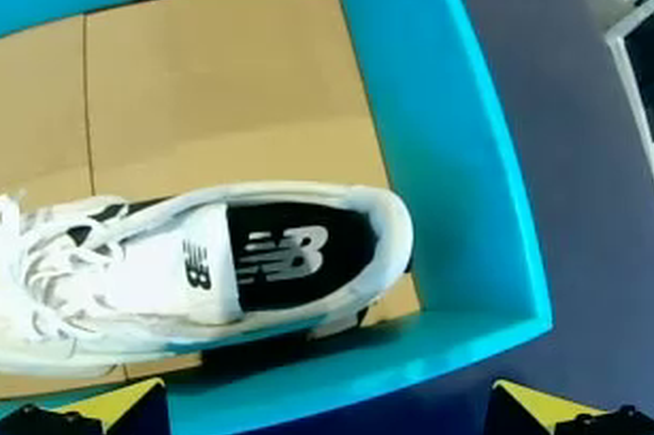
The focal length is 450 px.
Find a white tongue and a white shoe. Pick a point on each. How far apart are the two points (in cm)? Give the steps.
White tongue: pixel (175, 271), depth ≈ 19.0 cm
White shoe: pixel (75, 288), depth ≈ 18.9 cm
Gap across the image ≈ 5.5 cm
Depth gap = 19.0 - 18.9 = 0.1 cm
Distance = sqrt(gap across the image^2 + depth gap^2) = sqrt(5.5^2 + 0.1^2) = 5.5 cm
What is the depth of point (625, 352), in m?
0.356
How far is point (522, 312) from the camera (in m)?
0.195
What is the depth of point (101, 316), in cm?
18.8
